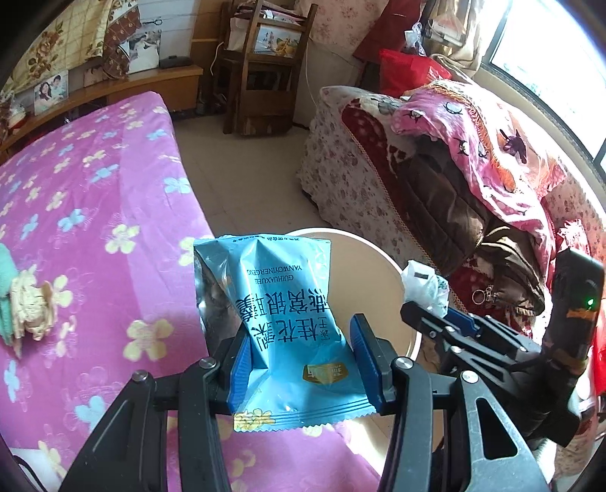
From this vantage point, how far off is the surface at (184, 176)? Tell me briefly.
The estimated depth of the surface at (184, 176) from the camera is 9.7 inches.
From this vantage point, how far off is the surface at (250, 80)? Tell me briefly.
The estimated depth of the surface at (250, 80) from the camera is 40.7 inches.
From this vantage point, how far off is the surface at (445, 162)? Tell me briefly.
The estimated depth of the surface at (445, 162) from the camera is 16.5 inches.
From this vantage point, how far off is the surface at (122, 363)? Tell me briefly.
The estimated depth of the surface at (122, 363) from the camera is 4.7 inches.
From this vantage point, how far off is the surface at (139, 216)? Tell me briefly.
The estimated depth of the surface at (139, 216) from the camera is 7.6 inches.
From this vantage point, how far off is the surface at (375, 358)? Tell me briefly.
The estimated depth of the surface at (375, 358) from the camera is 3.1 inches.
